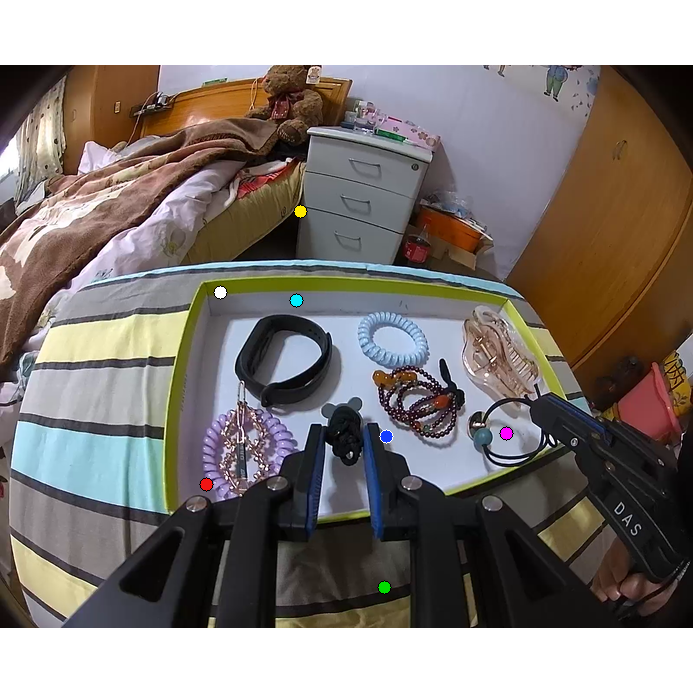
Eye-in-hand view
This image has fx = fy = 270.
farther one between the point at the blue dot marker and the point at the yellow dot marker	point at the yellow dot marker
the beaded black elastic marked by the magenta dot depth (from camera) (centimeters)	17.5
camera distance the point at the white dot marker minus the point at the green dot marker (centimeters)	6.8
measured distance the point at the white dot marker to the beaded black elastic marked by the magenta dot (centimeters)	24.1
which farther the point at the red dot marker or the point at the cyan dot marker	point at the cyan dot marker
